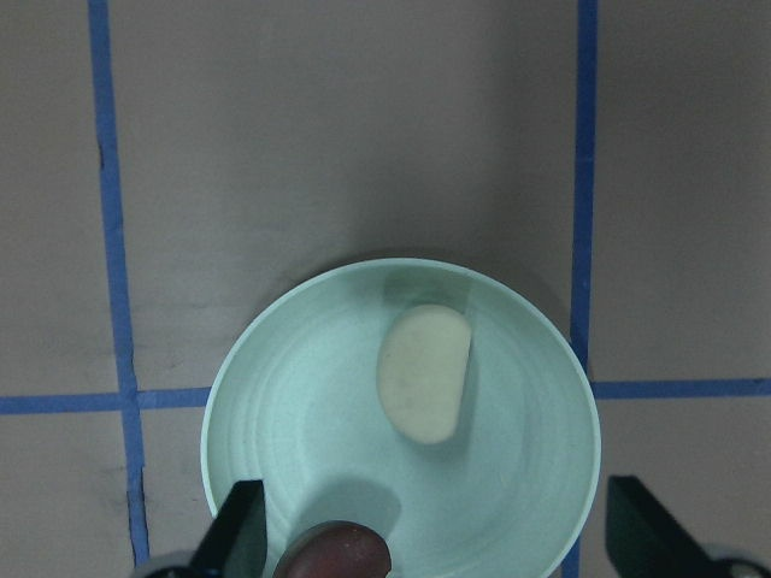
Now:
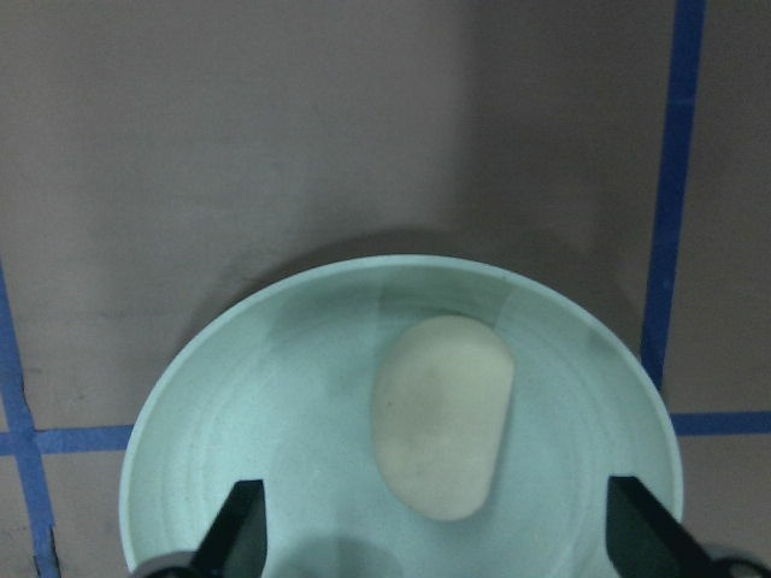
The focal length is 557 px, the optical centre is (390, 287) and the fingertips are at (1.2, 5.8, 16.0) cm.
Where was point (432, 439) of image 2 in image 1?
[416, 380]
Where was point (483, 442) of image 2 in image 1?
[451, 383]
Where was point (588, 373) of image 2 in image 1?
[530, 347]
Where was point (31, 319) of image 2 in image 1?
[142, 309]
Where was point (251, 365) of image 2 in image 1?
[293, 341]
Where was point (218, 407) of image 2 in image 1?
[269, 373]
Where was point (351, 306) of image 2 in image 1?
[363, 298]
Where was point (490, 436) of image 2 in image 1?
[458, 381]
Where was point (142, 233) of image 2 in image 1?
[223, 249]
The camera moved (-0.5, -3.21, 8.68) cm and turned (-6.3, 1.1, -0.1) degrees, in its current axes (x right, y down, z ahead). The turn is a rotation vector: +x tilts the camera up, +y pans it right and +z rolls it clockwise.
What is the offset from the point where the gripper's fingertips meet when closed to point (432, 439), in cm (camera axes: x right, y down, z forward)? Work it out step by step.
Match in image 1: (416, 380)
Lens distortion: small
Corrected for the turn = (416, 380) rotated by (6.3, -1.1, 0.1) degrees = (405, 318)
Shift in y = 318 - 439 = -121 px
Pixels from centre = 318 - 287 = 31 px
Depth = (focal length * move down - pixels from centre * move ahead) / shift = (557 * (-3.21) - 31 * 8.68) / (-121) = (-1787.97 - 269.08) / (-121) = -2057.05 / (-121) = 17.0 cm
Right of the camera = (x - centre x) * depth / focal length = (432 - 390) * 17.0 / 557 = 1.3 cm
Down from the camera = (y - centre y) * depth / focal length = (439 - 287) * 17.0 / 557 = 4.6 cm
From the fingertips = (right, down, depth) - fingertips = (1.3, 4.6, 17.0) - (1.2, 5.8, 16.0) = (0.1, -1.2, 1.0) cm
Would the fingertips close on that exact spot? maybe
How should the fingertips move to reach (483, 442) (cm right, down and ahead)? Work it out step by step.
Match in image 1: (451, 383)
Lens distortion: small
Corrected for the turn = (451, 383) rotated by (6.3, -1.1, 0.1) degrees = (439, 321)
Shift in y = 321 - 442 = -121 px
Pixels from centre = 321 - 287 = 34 px
Depth = (focal length * move down - pixels from centre * move ahead) / shift = (557 * (-3.21) - 34 * 8.68) / (-121) = (-1787.97 - 295.12) / (-121) = -2083.09 / (-121) = 17.2 cm
Right of the camera = (x - centre x) * depth / focal length = (483 - 390) * 17.2 / 557 = 2.9 cm
Down from the camera = (y - centre y) * depth / focal length = (442 - 287) * 17.2 / 557 = 4.8 cm
From the fingertips = (right, down, depth) - fingertips = (2.9, 4.8, 17.2) - (1.2, 5.8, 16.0) = (1.7, -1.0, 1.2) cm
Would the fingertips close on that exact spot? maybe
